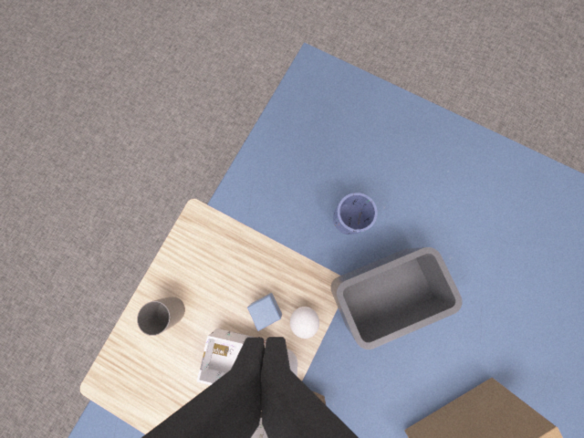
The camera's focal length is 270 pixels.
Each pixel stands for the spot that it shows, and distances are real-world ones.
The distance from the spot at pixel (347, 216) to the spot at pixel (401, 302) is 5.5 inches.
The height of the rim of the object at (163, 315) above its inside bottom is 1.8 inches.
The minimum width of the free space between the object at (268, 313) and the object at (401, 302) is 3.0 inches.
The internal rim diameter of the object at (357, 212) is 1.8 inches.
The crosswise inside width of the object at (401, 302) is 2.7 inches.
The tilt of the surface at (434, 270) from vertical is 0 degrees.
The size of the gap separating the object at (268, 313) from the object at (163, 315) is 3.7 inches.
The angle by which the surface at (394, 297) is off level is 0 degrees.
